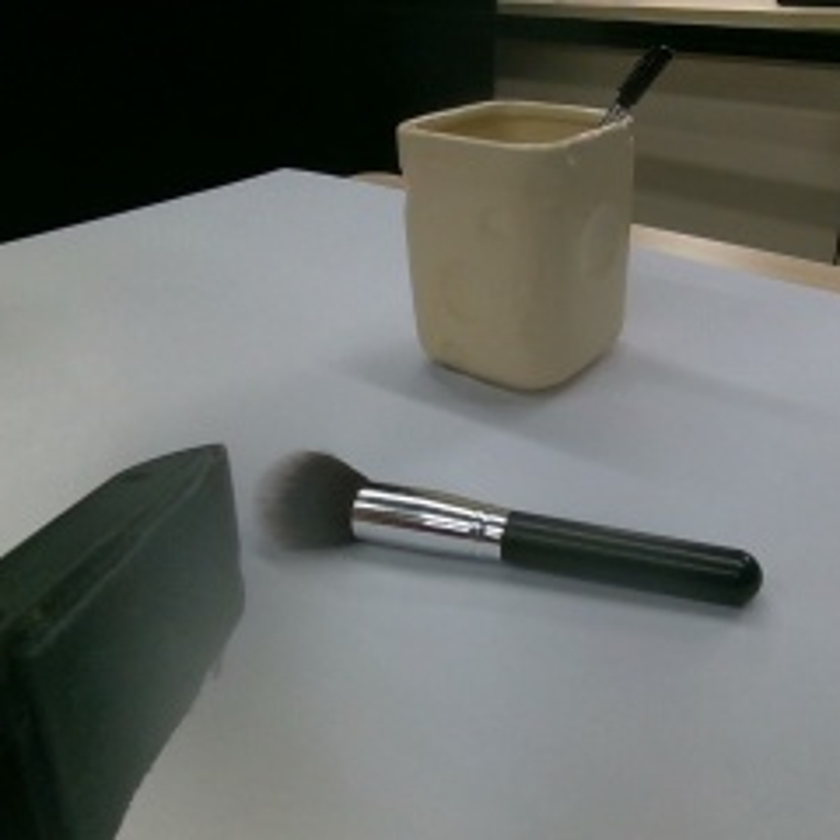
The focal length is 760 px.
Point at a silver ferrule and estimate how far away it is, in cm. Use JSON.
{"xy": [407, 516], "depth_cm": 24.9}
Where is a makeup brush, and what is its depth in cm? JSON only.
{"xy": [323, 505], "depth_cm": 25.6}
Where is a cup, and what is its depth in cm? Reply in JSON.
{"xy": [516, 166], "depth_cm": 28.5}
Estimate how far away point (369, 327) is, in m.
0.41
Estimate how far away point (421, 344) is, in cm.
36.1
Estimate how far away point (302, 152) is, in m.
1.04
